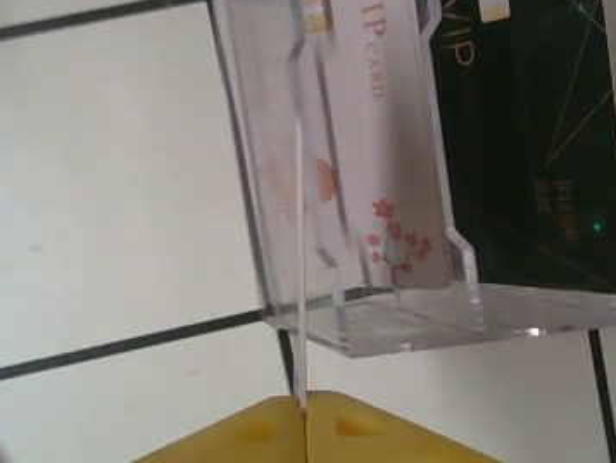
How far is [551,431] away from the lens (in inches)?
9.17

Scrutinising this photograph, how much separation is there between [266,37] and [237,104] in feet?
0.076

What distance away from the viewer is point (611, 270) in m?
0.164

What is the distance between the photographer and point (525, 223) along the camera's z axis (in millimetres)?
180

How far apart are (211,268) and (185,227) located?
1.5 centimetres

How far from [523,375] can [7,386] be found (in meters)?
0.164

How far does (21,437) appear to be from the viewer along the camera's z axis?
0.211 meters

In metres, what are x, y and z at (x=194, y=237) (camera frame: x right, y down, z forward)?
(-0.035, 0.002, 0.210)

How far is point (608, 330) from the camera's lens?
0.231 meters

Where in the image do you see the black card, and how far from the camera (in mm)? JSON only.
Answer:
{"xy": [540, 130], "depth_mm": 170}

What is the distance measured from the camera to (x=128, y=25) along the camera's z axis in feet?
0.651

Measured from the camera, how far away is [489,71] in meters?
0.177

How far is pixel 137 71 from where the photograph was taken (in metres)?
0.201

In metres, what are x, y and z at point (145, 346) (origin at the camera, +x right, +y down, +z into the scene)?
(-0.050, 0.035, 0.212)

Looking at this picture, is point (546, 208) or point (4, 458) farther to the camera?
point (4, 458)

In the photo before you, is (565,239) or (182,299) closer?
(565,239)

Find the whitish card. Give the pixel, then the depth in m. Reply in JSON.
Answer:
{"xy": [368, 130], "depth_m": 0.176}

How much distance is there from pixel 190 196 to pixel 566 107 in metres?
0.109

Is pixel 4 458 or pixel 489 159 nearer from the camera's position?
pixel 489 159
